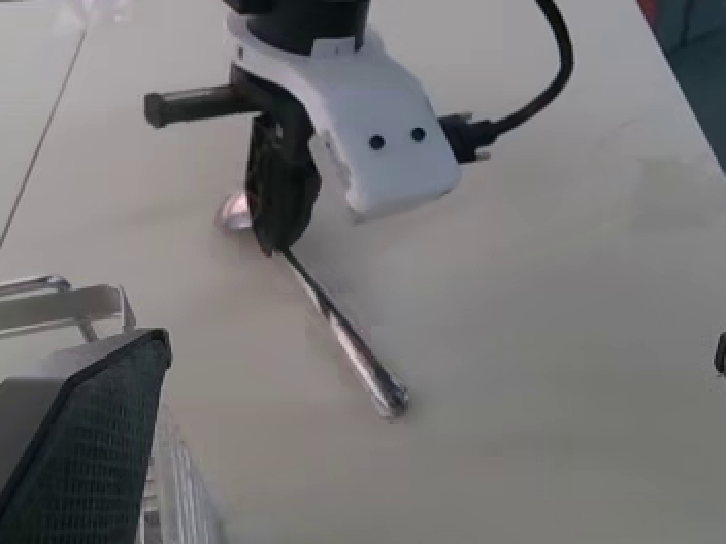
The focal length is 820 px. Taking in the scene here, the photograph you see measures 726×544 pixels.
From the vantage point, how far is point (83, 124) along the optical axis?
1.635 feet

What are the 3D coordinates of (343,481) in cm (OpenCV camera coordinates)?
(-0.8, 8.2, 31.4)

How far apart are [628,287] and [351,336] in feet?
0.433

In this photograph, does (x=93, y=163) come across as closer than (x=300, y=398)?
No

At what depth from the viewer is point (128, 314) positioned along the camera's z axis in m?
0.205

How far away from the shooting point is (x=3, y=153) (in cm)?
48.1

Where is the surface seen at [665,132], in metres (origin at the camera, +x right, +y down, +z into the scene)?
(0.171, -0.079, 0.461)

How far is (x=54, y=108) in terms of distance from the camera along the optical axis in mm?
514

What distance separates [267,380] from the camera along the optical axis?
350mm

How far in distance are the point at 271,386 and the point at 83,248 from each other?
0.138 m

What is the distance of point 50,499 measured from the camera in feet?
0.223

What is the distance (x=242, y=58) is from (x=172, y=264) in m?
0.121

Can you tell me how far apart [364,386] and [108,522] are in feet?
0.876

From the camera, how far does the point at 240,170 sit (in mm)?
452

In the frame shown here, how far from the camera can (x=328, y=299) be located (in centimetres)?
37.2

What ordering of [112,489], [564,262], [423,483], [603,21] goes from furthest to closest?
1. [603,21]
2. [564,262]
3. [423,483]
4. [112,489]

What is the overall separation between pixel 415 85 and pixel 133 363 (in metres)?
0.239

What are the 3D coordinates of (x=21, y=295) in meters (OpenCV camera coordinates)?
(-0.087, 0.006, 0.207)

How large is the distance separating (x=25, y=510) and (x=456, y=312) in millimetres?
315

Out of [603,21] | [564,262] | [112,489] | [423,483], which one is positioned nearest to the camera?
[112,489]

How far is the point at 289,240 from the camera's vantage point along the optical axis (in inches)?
14.78

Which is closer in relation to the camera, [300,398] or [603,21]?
[300,398]

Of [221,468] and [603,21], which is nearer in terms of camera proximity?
[221,468]
